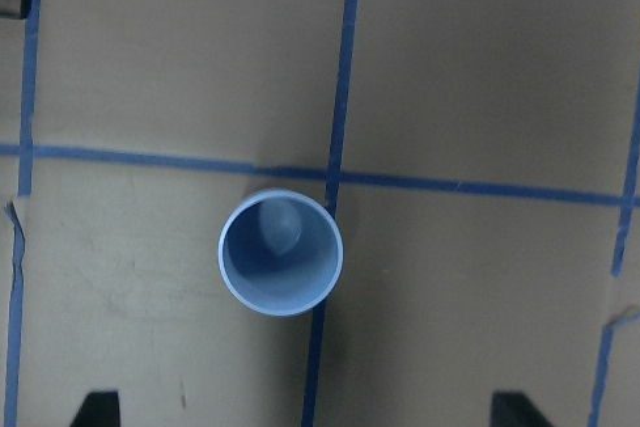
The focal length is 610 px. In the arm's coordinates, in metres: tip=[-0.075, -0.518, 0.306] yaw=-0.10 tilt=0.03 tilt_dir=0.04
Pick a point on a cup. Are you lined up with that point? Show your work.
Cup: at (280, 245)
Where the gripper would land: (257, 218)
Offset right in the picture ≈ 0.018 m
Offset up in the picture ≈ -0.022 m
Picture right, in the arm's axes = (cos(yaw), sin(yaw)) = (cos(-0.10), sin(-0.10)) = (0.995, -0.100)
Picture up, in the arm's axes = (-sin(yaw), cos(yaw)) = (0.100, 0.995)
Move = offset right × picture right + offset up × picture up = 0.018 × (0.995, -0.100) + (-0.022) × (0.100, 0.995) = (0.016, -0.024) m
Target = tip + move = (-0.075, -0.518) + (0.016, -0.024) = (-0.059, -0.542) m
Length of the move = √(0.016² + (-0.024)²) = 0.029 m
Lined up (within 0.02 m)? 0.029 ≥ 0.02, so no
